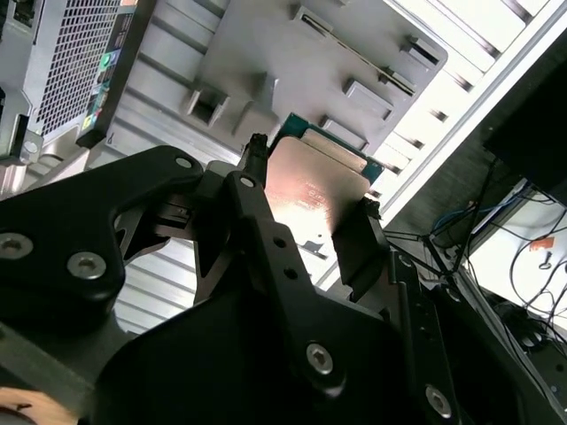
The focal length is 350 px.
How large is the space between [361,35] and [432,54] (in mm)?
71

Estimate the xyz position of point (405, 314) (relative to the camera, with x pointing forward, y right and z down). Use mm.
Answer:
(87, 31, 26)

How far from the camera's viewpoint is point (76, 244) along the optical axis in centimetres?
6.5

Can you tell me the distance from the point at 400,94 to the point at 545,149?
38.54 inches

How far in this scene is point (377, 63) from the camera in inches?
14.32

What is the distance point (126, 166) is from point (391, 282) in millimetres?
81

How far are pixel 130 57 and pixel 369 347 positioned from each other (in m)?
0.371

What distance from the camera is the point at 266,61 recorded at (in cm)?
36.4

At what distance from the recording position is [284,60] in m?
0.363

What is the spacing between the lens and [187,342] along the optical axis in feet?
0.201

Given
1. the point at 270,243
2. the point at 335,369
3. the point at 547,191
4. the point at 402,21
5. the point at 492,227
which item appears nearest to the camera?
the point at 335,369

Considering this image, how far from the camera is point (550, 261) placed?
4.673 feet

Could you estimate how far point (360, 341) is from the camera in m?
0.079

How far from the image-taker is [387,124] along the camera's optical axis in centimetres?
39.7

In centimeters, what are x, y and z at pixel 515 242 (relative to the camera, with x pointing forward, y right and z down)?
(136.9, 91.7, 12.3)

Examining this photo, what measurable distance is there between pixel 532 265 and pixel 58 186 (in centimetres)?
175.7

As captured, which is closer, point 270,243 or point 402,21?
point 270,243

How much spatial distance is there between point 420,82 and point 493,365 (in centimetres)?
34.8

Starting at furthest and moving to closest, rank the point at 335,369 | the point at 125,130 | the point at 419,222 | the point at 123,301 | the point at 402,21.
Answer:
1. the point at 419,222
2. the point at 123,301
3. the point at 125,130
4. the point at 402,21
5. the point at 335,369

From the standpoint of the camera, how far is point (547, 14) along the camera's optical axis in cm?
34.6

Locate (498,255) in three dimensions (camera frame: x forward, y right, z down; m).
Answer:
(1.405, 0.872, 0.180)

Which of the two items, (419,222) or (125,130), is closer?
(125,130)

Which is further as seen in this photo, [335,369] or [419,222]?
[419,222]
